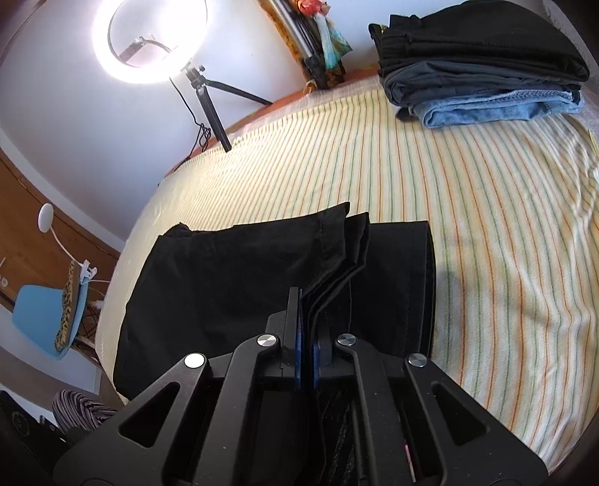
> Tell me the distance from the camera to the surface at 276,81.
About 401 millimeters from the camera.
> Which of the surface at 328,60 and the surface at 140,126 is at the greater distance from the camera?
The surface at 140,126 is farther.
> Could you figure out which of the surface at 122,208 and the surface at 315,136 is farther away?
The surface at 122,208, it's more distant.
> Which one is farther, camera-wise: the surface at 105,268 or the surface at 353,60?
I think the surface at 105,268.
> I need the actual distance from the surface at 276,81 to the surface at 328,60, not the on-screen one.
About 154 millimeters, straight-line.
